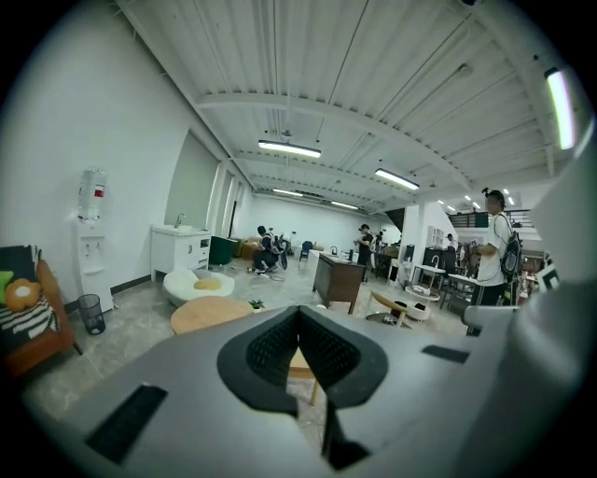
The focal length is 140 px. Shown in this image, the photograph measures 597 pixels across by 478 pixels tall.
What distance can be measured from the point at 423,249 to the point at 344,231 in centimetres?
263.2

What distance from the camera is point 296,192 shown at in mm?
4619

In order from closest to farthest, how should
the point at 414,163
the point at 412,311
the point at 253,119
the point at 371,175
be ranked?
the point at 412,311
the point at 253,119
the point at 414,163
the point at 371,175

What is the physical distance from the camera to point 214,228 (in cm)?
320.6

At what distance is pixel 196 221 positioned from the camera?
2601 mm

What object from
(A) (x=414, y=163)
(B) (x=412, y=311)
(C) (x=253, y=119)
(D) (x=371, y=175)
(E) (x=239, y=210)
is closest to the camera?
(B) (x=412, y=311)

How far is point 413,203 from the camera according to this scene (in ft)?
12.498

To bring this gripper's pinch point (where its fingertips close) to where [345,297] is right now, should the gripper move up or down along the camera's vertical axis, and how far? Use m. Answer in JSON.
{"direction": "down", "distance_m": 0.776}

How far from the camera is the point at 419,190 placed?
3.318 meters

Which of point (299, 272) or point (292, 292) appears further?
point (299, 272)

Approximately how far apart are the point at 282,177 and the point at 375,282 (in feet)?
14.655

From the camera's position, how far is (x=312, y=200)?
4.752 meters

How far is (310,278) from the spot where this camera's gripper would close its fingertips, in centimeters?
336.7

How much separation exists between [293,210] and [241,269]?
2619 mm

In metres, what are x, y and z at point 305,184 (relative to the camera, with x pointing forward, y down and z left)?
(4.597, -1.836, -0.217)

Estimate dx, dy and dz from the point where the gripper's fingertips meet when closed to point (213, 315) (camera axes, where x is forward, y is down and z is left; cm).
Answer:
(60.2, 41.1, 52.7)

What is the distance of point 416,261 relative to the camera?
3.348 m

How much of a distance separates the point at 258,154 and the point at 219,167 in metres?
1.048

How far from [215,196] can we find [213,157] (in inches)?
36.75

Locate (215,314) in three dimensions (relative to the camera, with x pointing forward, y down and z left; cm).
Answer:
(72.6, 46.5, 51.5)

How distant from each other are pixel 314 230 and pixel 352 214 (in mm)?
1508

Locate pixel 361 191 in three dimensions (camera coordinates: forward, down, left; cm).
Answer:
(450.2, -160.9, -215.4)

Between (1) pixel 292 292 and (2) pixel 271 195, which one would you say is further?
(2) pixel 271 195

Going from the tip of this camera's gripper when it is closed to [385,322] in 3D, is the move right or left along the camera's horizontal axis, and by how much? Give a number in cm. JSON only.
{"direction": "right", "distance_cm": 72.6}

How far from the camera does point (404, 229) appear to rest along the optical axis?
4263mm

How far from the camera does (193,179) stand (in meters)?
2.219
